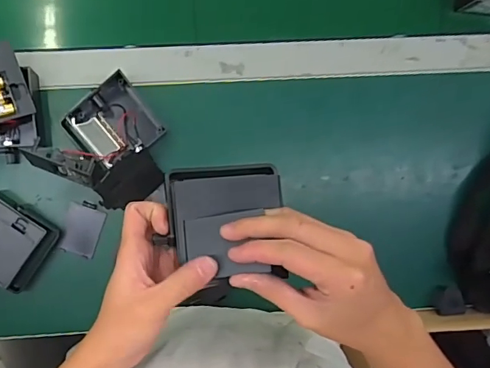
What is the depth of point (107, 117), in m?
0.505
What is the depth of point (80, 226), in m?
0.560
